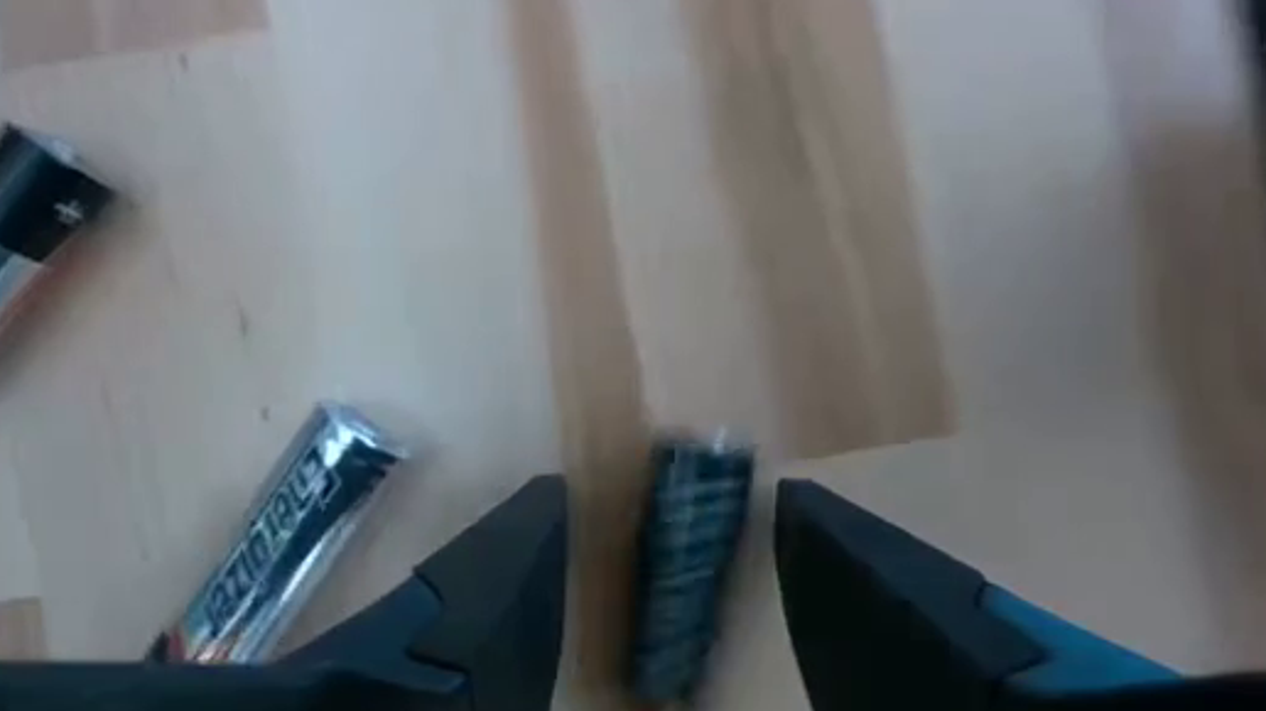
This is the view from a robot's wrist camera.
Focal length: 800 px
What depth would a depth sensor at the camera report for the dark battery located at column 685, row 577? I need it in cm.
10.8cm
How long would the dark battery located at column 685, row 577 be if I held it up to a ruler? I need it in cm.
3.8cm
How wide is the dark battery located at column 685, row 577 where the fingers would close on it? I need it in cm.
1.3cm
